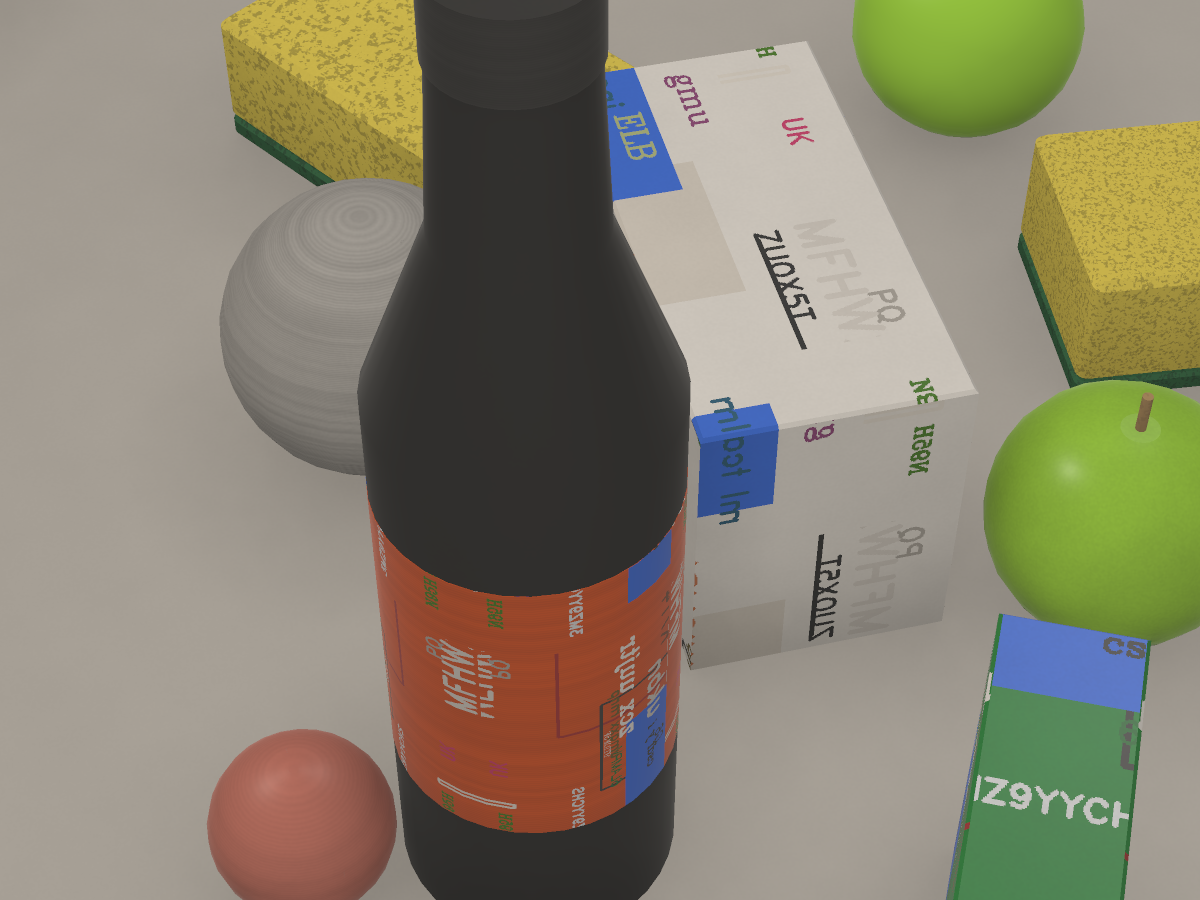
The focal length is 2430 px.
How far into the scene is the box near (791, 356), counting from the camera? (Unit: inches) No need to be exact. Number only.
21
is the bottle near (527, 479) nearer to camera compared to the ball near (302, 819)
Yes
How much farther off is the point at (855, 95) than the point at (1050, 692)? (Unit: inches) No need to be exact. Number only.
10
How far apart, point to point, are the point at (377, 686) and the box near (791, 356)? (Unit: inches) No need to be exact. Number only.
5
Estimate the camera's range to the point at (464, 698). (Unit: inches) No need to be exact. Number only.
18
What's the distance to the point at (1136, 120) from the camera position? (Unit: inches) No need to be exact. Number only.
28
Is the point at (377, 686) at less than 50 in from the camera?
Yes
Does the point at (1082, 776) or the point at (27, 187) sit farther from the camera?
point at (27, 187)
